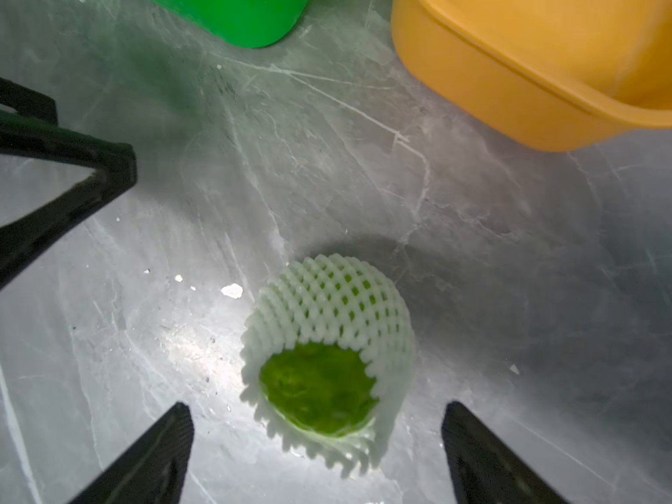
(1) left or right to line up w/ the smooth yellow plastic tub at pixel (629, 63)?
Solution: Right
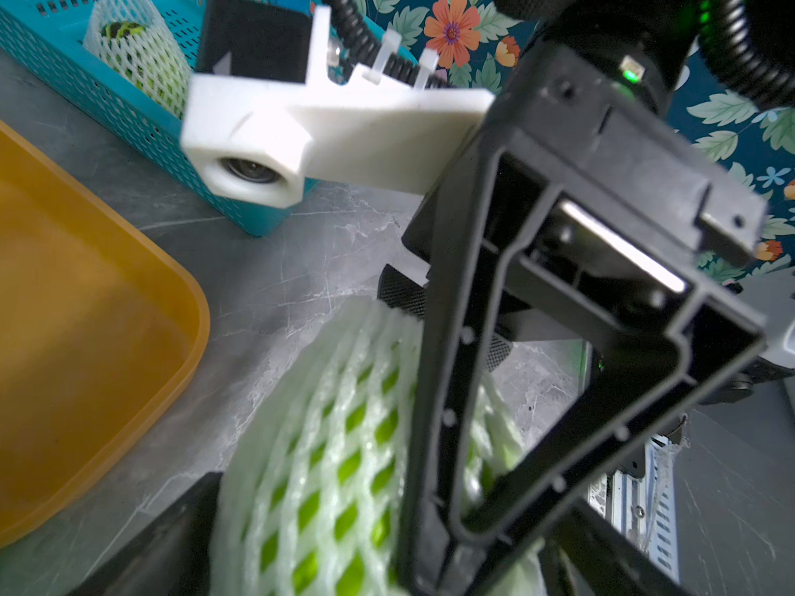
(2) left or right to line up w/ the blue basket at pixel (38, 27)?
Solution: Left
